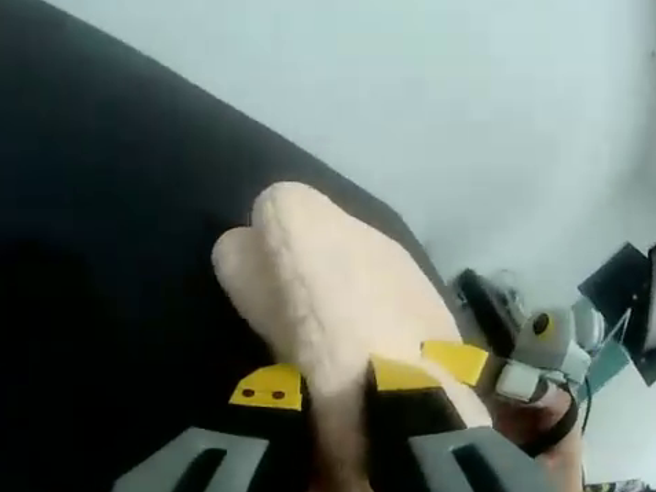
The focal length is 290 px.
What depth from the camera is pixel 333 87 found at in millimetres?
460

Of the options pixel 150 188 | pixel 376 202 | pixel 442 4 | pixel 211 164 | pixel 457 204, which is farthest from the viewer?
pixel 457 204

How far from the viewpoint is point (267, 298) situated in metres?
0.13

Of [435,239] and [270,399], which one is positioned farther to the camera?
[435,239]

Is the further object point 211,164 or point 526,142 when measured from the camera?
point 526,142

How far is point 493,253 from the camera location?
1200 millimetres

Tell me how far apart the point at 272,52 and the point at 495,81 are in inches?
19.52

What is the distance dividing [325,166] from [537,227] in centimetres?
122.9

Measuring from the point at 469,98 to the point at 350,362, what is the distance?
651 millimetres

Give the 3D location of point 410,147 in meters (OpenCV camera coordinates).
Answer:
(0.187, -0.224, 0.620)

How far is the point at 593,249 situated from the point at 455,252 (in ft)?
4.81

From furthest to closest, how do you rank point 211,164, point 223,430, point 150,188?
point 211,164
point 150,188
point 223,430

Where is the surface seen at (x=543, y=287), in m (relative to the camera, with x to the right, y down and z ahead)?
(1.579, 0.332, 1.699)

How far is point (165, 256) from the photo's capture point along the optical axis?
0.17 meters

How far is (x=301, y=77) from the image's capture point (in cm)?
43.2

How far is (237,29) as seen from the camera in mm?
334

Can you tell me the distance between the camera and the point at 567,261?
152.2 cm

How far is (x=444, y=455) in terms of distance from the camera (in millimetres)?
49

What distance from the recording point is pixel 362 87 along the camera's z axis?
1.554 ft

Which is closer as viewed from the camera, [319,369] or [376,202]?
[319,369]

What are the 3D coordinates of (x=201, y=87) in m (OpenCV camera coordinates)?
(-0.209, -0.253, 0.389)

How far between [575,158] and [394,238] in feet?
3.20

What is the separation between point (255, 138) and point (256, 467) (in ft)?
1.39
